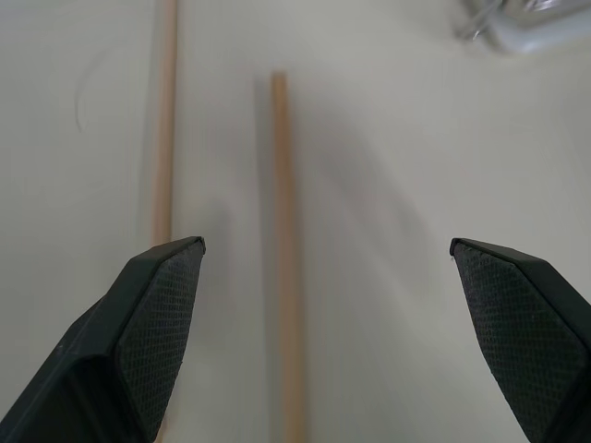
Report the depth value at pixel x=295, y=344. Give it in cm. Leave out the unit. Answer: 13
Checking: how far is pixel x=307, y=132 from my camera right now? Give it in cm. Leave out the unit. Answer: 16
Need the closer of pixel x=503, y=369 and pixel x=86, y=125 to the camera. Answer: pixel x=503, y=369
